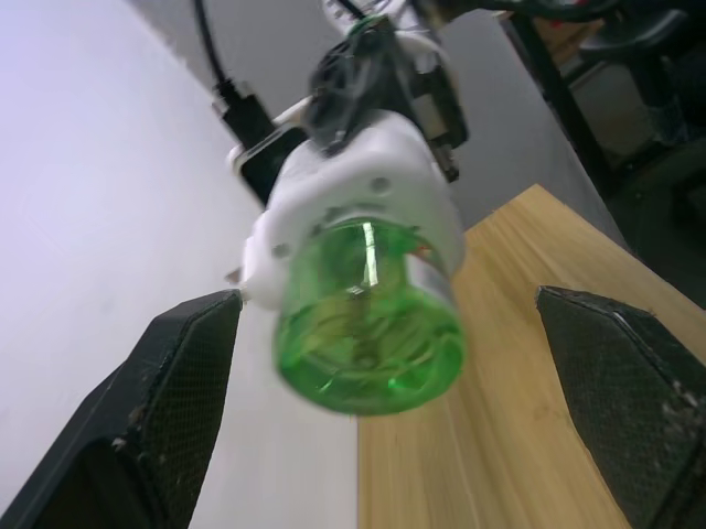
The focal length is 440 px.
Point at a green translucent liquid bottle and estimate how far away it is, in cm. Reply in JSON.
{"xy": [349, 300], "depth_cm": 9.3}
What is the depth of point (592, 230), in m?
0.390
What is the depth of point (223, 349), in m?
0.088
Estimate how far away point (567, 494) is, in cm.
24.7
